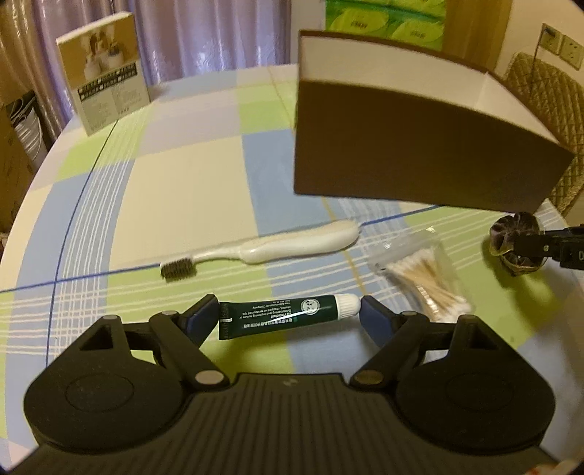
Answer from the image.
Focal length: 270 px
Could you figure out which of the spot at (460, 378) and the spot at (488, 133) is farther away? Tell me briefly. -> It's the spot at (488, 133).
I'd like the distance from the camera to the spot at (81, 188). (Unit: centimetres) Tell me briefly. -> Approximately 27.7 centimetres.
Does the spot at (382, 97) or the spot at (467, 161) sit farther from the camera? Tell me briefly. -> The spot at (467, 161) is farther.
